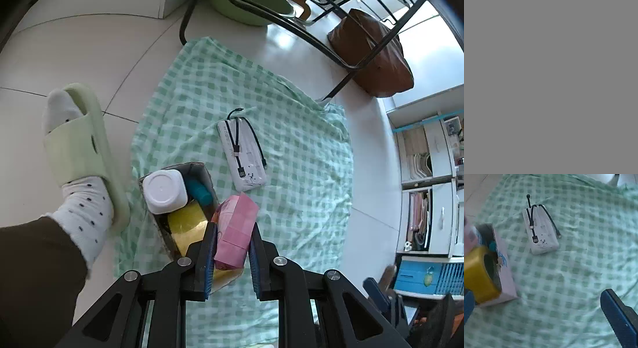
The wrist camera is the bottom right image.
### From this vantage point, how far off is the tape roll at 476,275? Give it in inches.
12.3 in

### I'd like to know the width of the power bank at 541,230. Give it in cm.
7.9 cm

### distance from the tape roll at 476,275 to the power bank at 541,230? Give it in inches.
8.7 in

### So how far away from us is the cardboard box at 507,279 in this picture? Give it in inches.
14.5 in

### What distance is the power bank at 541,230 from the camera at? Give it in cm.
45.5 cm

